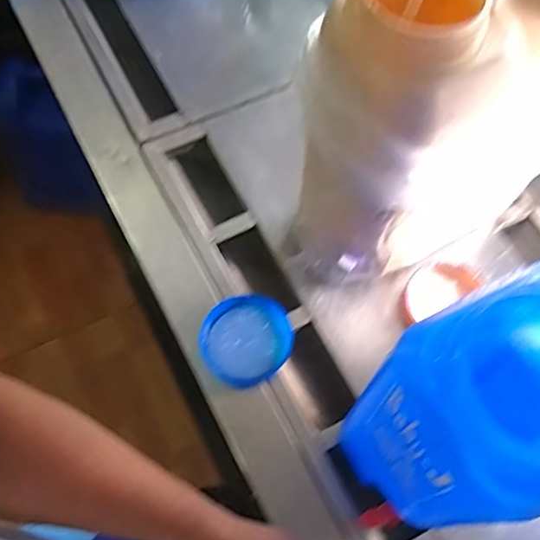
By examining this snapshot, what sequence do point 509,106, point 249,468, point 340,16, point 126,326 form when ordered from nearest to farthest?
point 340,16 < point 509,106 < point 249,468 < point 126,326

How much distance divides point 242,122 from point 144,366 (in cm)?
76.0

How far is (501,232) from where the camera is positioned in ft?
3.094

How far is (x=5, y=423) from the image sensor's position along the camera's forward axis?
368 millimetres

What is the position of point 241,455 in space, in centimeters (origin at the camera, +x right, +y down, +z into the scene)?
(-4.0, 25.8, 76.8)

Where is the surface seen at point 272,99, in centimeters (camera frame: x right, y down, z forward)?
(0.5, -28.4, 101.2)

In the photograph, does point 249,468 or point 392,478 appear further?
point 249,468

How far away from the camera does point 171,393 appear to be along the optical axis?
1474mm

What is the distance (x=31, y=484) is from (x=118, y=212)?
0.604m

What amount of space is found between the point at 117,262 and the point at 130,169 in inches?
25.61

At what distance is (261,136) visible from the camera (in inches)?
38.75

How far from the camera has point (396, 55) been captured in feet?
1.681

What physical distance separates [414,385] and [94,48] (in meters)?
0.961

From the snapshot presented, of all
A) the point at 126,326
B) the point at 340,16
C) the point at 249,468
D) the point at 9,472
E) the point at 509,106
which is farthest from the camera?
the point at 126,326

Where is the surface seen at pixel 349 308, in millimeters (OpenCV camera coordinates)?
(120, 60, 858)

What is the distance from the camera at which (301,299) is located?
858 millimetres

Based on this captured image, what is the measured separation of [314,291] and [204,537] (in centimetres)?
47.7

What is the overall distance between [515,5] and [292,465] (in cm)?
60.4

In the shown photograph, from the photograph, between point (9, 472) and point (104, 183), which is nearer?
point (9, 472)

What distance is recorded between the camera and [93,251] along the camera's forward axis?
1.578 m

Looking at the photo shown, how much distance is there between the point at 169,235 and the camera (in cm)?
90.7

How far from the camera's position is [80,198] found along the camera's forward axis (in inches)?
61.47

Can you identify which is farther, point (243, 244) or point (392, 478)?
point (243, 244)
